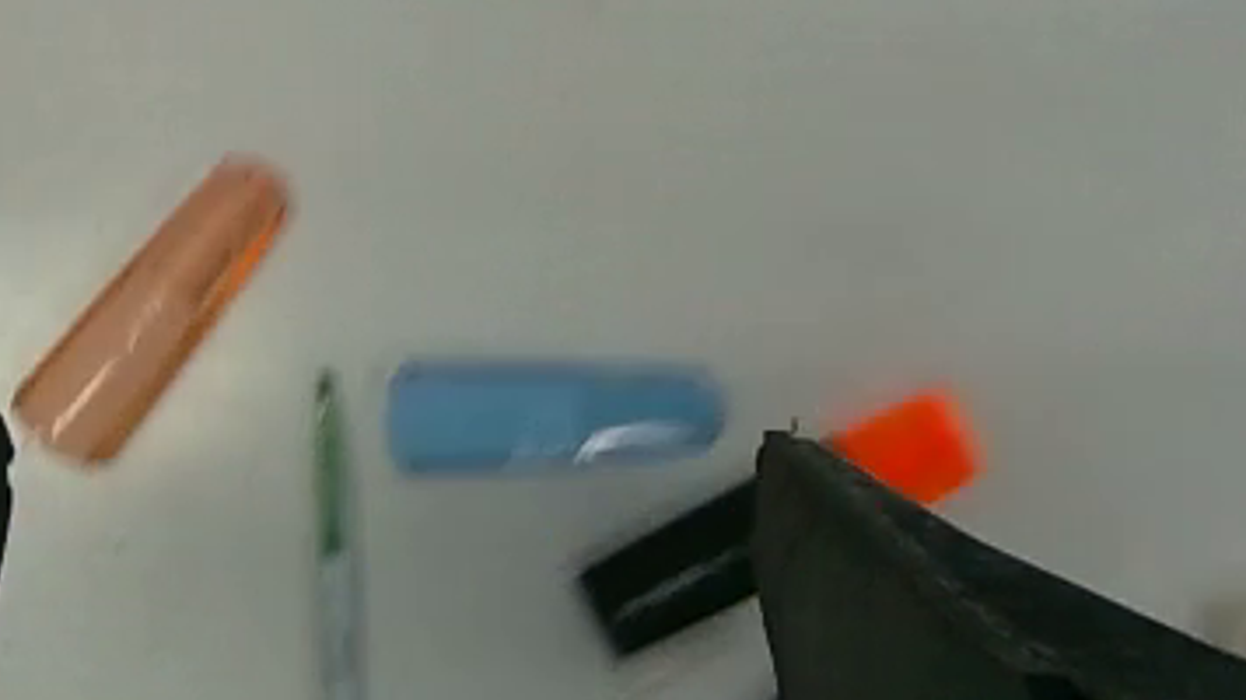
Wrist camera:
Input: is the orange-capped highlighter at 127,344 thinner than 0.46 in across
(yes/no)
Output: no
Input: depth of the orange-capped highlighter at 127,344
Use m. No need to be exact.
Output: 0.33 m.
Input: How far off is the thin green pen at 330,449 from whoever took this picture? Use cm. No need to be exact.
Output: The camera is 34 cm from the thin green pen at 330,449.
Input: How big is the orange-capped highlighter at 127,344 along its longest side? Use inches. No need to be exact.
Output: 3 in.
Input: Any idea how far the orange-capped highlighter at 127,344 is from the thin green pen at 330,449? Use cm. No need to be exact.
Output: They're about 6 cm apart.
